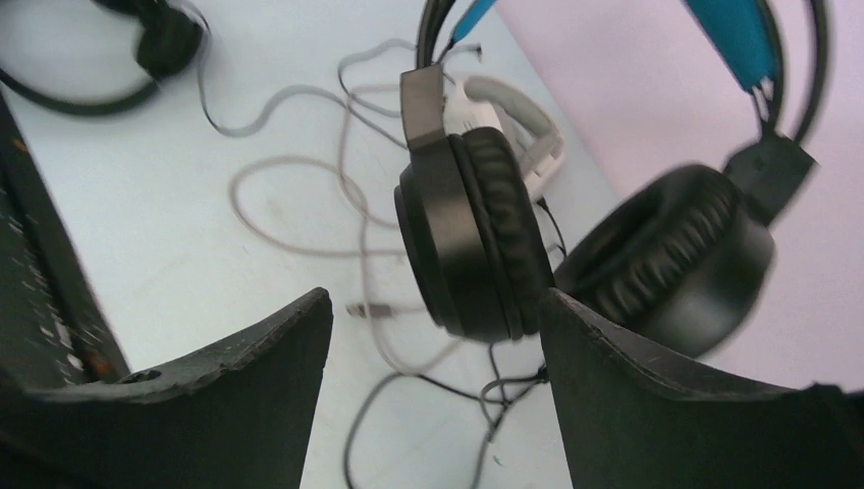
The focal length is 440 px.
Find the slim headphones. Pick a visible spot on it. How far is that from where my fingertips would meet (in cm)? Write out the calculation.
Where the fingertips would meet: at (433, 298), depth ≈ 14.9 cm
Slim headphones: at (487, 104), depth ≈ 52.8 cm
Forward = object depth - fingertip depth = 52.8 - 14.9 = 37.9 cm
Right of the fingertips ≈ 6.3 cm
Down from the fingertips ≈ -18.7 cm
Straight-line distance = √(forward² + right² + down²) = √(37.9² + 6.3² + (-18.7)²) = 42.7 cm
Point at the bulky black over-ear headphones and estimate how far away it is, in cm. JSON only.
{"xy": [667, 267], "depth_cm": 15.9}
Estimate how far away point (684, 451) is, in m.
0.062
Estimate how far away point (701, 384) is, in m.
0.068
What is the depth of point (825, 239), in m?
0.557
